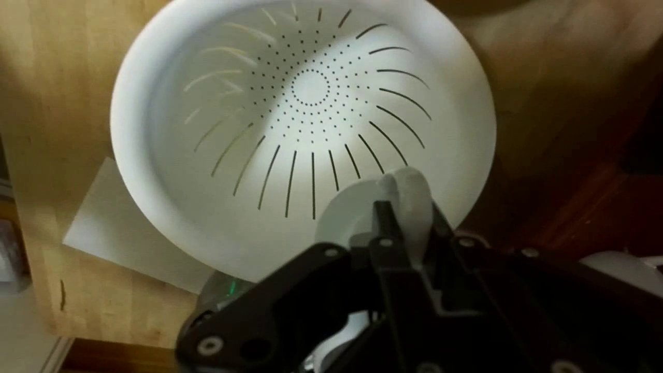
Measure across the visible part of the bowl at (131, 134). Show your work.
Actual size ≈ 26.1 cm
Edges: (111, 141), (495, 141)
Apparent size = 495 − 111 = 384 px
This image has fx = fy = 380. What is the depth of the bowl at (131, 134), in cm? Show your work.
Depth = focal length × actual size ÷ apparent size = 380 × 26.1 ÷ 384 = 25.8 cm
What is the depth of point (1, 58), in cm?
37.1
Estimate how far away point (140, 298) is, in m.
0.608
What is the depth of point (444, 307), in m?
0.130
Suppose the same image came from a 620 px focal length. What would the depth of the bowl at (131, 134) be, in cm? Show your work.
Depth = focal length × actual size ÷ apparent size = 620 × 26.1 ÷ 384 = 42.1 cm
